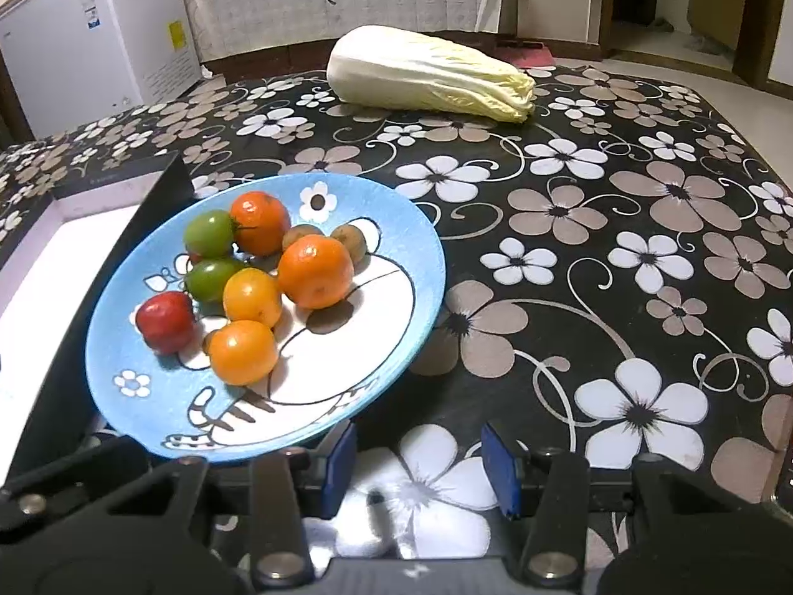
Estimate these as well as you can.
Query: If the two vertical halves of the frame changed places, would the part of the fruit-filled blue plate at <167, 401> be found to the left of the centre line?
Result: no
Query: If I poke the fruit-filled blue plate at <167, 401> on its left side, will it slide toward the centre of the photo?
Result: yes
